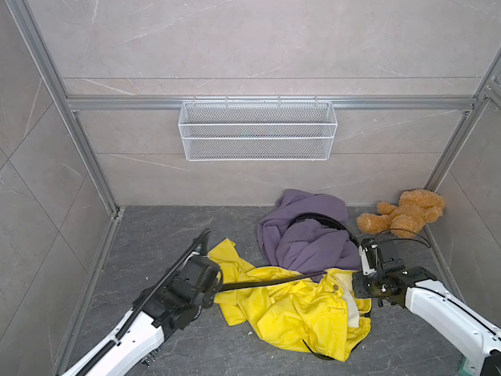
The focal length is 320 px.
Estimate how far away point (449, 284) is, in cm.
107.3
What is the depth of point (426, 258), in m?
1.089
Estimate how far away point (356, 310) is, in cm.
86.2
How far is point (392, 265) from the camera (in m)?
0.683
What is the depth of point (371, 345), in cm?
90.0
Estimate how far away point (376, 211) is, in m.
1.201
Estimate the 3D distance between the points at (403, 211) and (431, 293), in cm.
60.6
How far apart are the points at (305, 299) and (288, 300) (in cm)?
5.5
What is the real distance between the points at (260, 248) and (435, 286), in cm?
59.4
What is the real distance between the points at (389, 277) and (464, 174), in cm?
63.1
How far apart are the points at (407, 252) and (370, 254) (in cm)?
48.0
